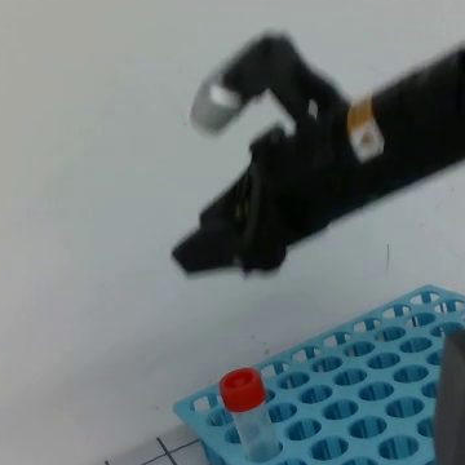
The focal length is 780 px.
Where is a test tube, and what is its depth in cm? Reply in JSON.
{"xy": [242, 386], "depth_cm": 53.3}
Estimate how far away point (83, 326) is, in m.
0.66
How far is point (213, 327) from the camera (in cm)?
70.7
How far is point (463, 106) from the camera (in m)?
0.39
